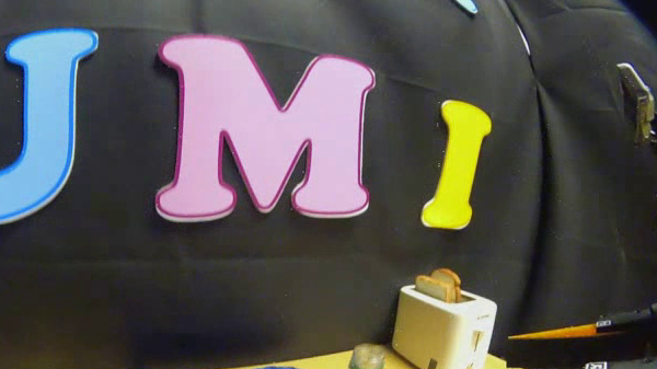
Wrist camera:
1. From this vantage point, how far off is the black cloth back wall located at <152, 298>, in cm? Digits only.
40.5
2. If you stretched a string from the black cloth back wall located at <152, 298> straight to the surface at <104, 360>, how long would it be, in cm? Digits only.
15.4
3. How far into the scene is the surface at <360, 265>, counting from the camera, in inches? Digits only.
22.1
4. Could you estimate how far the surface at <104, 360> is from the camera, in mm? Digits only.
375
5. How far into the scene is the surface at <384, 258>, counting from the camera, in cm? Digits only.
58.3
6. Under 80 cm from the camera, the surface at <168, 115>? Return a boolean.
true
